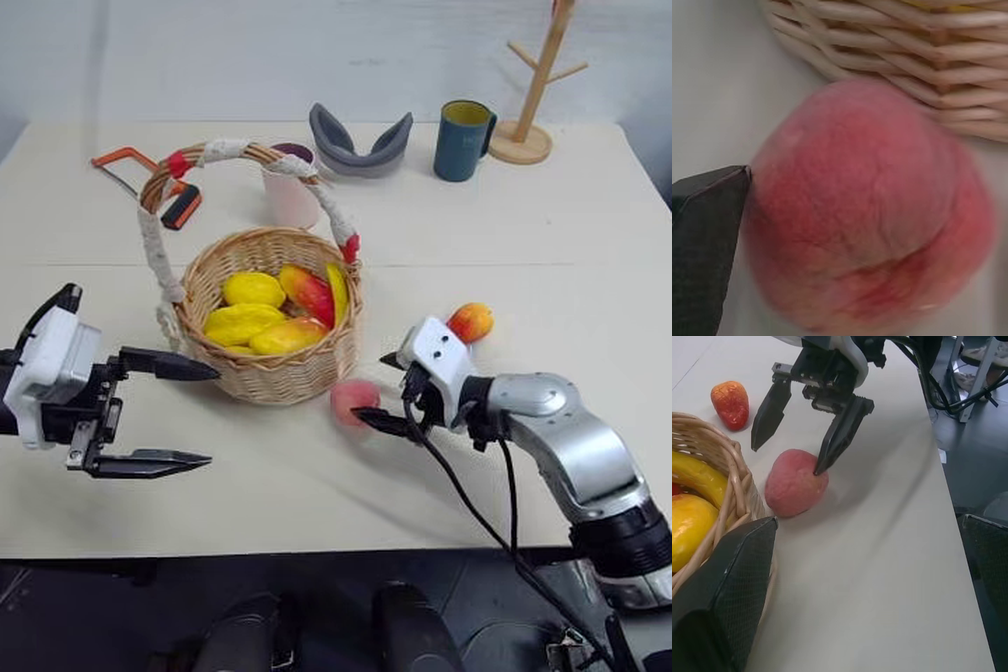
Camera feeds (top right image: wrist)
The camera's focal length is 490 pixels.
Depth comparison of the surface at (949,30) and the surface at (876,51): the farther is the surface at (876,51).
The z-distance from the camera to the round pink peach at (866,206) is 9.1 cm.
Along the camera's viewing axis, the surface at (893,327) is 11.4 cm out.
